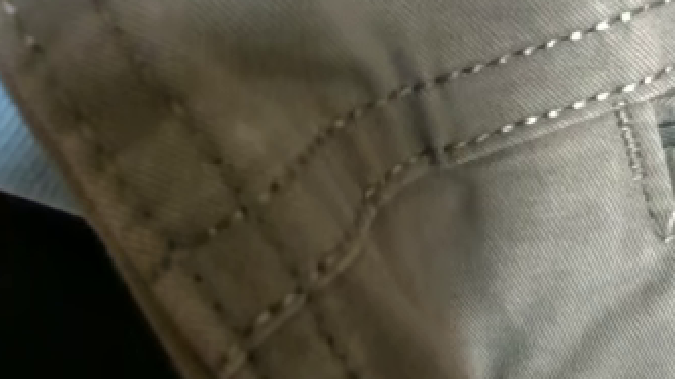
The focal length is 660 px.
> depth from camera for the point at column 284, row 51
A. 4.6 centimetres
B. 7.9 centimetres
B. 7.9 centimetres
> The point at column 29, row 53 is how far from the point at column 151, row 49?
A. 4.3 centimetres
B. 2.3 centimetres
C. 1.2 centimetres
C. 1.2 centimetres
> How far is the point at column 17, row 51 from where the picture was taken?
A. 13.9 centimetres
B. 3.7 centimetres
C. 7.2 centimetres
C. 7.2 centimetres
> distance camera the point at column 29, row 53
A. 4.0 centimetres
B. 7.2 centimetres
B. 7.2 centimetres
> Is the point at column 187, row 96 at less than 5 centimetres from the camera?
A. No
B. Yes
A. No
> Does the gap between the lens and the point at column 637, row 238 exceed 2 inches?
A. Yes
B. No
A. Yes
